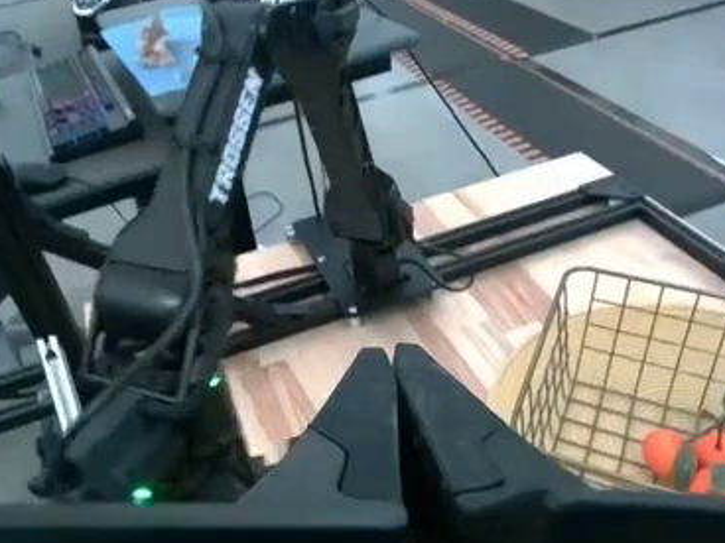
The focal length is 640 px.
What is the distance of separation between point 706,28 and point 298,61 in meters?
3.758

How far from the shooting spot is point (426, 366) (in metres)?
0.099

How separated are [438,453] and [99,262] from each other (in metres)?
0.604

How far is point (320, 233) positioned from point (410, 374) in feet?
2.562

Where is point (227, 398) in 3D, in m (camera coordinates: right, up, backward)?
(-0.090, -0.084, -0.419)

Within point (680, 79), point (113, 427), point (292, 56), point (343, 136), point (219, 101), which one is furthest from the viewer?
point (680, 79)

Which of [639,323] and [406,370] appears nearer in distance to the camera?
[406,370]

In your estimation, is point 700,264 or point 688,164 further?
point 688,164

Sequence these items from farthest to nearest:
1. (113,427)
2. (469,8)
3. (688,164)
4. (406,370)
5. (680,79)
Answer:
(469,8) > (680,79) > (688,164) > (113,427) > (406,370)

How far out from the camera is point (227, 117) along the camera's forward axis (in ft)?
1.323

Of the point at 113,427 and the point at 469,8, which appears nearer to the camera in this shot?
the point at 113,427

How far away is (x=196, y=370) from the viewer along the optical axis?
0.355m

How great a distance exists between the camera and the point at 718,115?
9.221 feet

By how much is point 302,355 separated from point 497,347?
216 mm

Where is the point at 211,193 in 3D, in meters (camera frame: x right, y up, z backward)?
(-0.092, 0.047, -0.383)

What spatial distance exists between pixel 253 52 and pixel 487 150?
2.397 metres

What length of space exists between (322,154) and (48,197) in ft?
2.128

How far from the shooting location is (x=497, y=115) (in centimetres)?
296.5

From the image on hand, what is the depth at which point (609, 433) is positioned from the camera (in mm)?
619

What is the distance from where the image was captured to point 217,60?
16.26 inches

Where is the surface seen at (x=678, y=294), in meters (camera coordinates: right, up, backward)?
(0.360, -0.026, -0.760)

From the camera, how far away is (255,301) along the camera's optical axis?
736 millimetres

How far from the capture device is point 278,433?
0.646 meters
